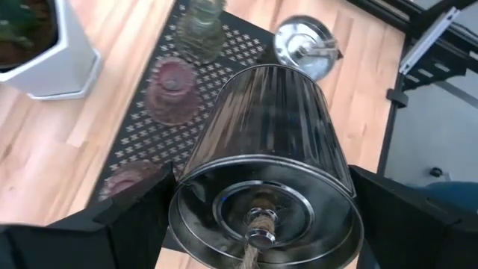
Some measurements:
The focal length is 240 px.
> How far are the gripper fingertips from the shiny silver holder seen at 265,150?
35 mm away.
